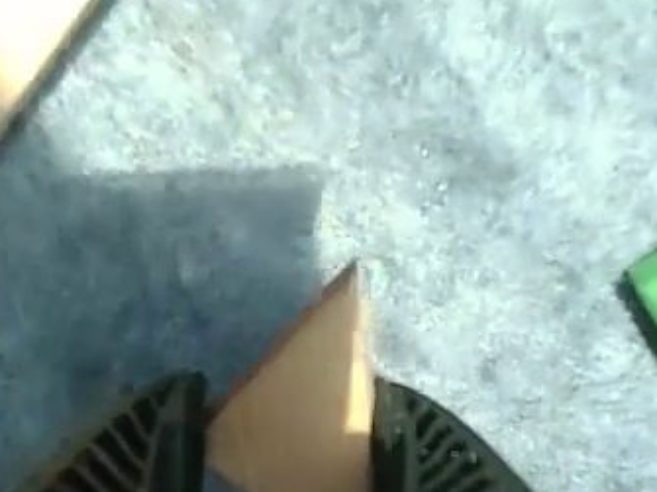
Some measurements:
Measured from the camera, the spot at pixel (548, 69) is 12.8 centimeters away.
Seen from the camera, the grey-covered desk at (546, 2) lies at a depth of 12.4 centimeters.
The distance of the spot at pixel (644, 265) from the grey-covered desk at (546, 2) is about 4.3 centimeters.
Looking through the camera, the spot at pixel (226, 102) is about 13.1 centimeters away.
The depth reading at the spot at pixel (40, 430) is 15.7 centimeters.
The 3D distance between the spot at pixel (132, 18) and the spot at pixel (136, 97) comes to 1.2 centimeters.
